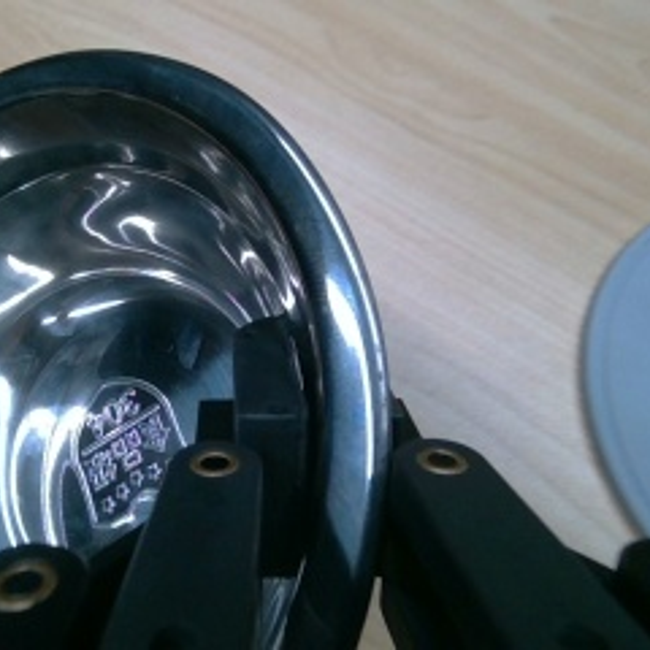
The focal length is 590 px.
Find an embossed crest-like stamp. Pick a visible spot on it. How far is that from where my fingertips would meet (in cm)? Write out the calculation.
Where the fingertips would meet: at (292, 359), depth ≈ 11.2 cm
Embossed crest-like stamp: at (128, 440), depth ≈ 15.6 cm
Forward = object depth - fingertip depth = 15.6 - 11.2 = 4.4 cm
Right of the fingertips ≈ -4.0 cm
Down from the fingertips ≈ 2.4 cm
Total distance = sqrt(forward^2 + right^2 + down^2) = sqrt(4.4^2 + (-4.0)^2 + 2.4^2) = 6.4 cm
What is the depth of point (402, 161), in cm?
21.9
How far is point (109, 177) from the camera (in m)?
0.150
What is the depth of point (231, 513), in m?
0.062
